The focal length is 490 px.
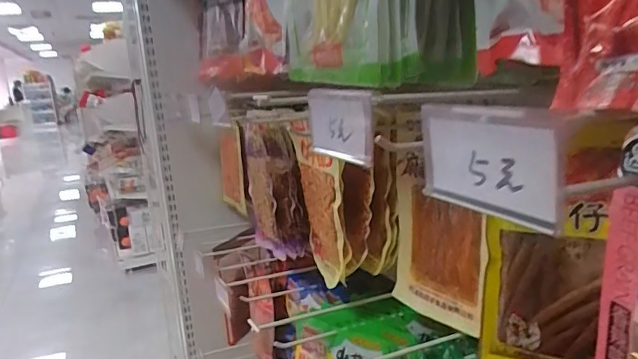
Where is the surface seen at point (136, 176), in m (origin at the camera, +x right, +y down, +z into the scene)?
(-0.919, -0.014, 2.470)

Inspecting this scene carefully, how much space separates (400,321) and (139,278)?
230.8 centimetres

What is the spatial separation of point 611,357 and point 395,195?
1.181 ft

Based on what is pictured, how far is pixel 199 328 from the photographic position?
130.9cm

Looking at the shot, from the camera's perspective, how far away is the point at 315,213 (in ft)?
2.392

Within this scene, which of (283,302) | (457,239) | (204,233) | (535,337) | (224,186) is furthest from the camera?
(224,186)

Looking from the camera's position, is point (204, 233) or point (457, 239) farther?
point (204, 233)

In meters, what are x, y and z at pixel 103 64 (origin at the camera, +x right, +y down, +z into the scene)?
(-0.861, -0.458, 1.962)

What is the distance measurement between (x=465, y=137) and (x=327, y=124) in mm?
153

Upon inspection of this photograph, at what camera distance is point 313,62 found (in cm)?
55.1

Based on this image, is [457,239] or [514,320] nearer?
[514,320]

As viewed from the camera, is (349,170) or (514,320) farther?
(349,170)

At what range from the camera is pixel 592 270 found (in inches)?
16.90

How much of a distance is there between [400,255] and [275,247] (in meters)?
0.230

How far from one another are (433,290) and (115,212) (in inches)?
96.01

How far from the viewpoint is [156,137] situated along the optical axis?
1208 mm

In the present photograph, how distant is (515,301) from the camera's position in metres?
0.475

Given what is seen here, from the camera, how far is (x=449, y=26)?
17.83 inches

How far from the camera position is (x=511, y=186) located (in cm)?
19.7

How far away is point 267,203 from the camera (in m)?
0.823

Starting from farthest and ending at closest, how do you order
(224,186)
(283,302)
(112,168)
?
(112,168) > (224,186) > (283,302)

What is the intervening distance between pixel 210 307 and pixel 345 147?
3.393ft

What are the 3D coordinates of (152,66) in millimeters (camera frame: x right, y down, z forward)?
(-363, -247, 1074)
